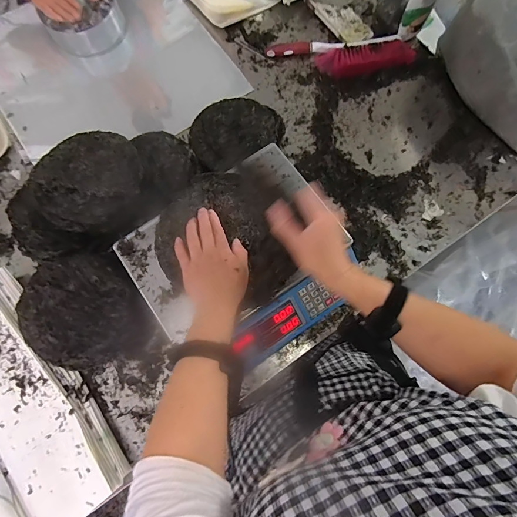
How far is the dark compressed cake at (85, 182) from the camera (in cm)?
67.0
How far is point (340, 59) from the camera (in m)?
0.83
